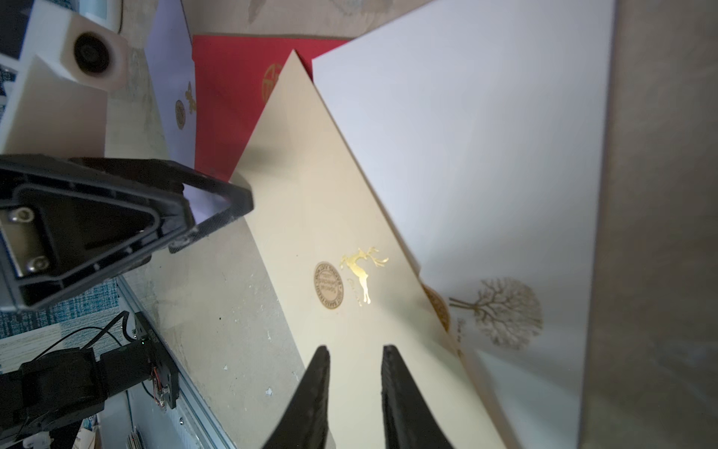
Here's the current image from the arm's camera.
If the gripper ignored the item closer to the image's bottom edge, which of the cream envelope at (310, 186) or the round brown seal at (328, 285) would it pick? the cream envelope
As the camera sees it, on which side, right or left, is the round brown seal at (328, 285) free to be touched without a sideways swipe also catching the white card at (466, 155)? left
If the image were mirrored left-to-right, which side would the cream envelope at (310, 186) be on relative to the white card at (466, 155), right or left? right
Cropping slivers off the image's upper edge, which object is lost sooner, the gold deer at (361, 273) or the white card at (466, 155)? the white card
